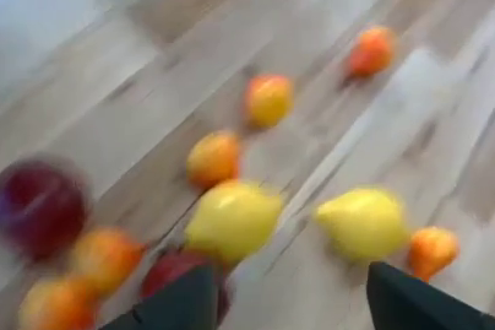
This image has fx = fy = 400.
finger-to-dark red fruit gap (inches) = 5.3
